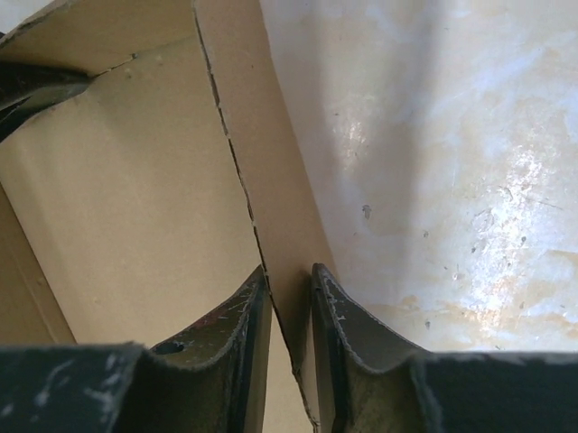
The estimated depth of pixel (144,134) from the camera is 19.0 centimetres.
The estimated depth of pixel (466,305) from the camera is 15.9 centimetres.
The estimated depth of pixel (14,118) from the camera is 16.5 centimetres.
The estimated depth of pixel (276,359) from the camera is 20.1 centimetres.
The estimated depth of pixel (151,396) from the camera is 3.5 centimetres.
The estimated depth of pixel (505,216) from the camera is 14.5 centimetres.
